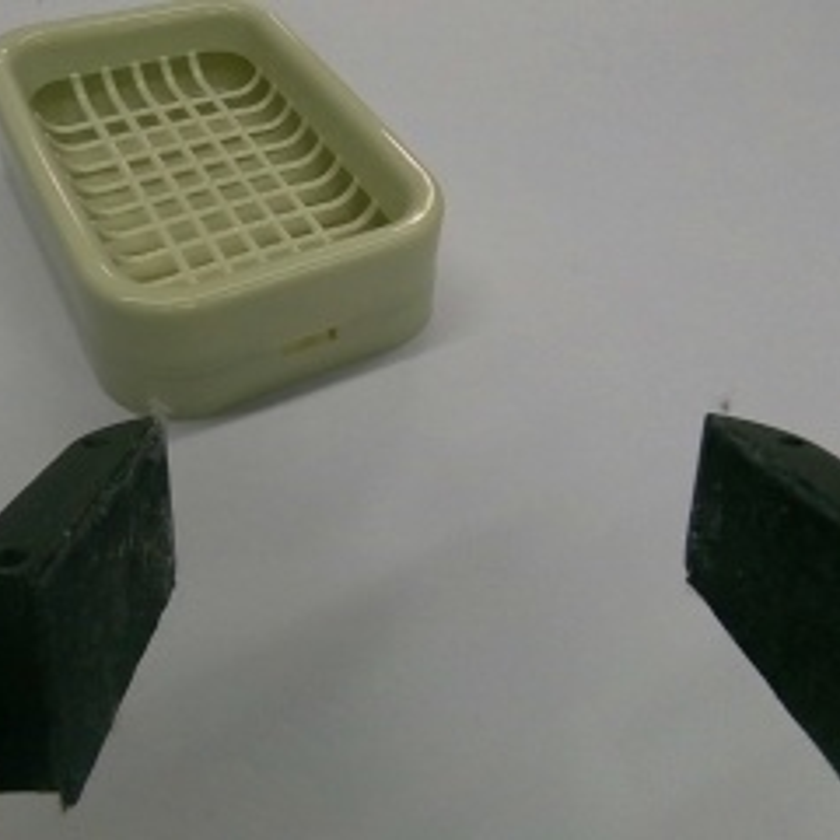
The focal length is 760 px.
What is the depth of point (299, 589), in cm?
14.5
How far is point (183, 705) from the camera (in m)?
0.13
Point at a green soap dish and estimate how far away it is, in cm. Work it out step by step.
Location: (225, 197)
Edges: (48, 247), (375, 122)
Apparent span = sqrt((375 - 48)^2 + (247 - 122)^2) = 350 px
Actual span: about 8.4 cm
Distance = focal length * actual span / apparent span = 760 * 8.4 / 350 = 18.2 cm
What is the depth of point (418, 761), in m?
0.13
